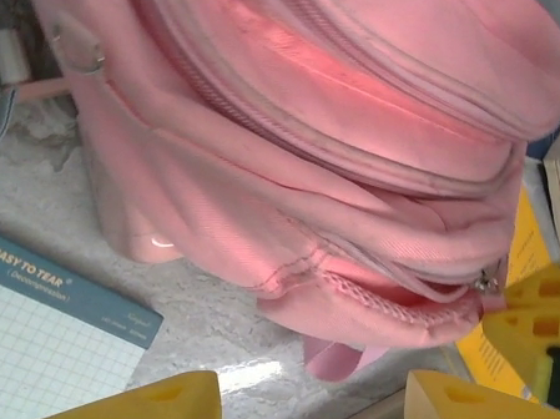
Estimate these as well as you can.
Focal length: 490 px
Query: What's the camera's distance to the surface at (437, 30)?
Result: around 160 millimeters
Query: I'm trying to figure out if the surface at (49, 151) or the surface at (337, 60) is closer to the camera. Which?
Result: the surface at (337, 60)
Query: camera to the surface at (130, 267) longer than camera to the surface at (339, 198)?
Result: yes
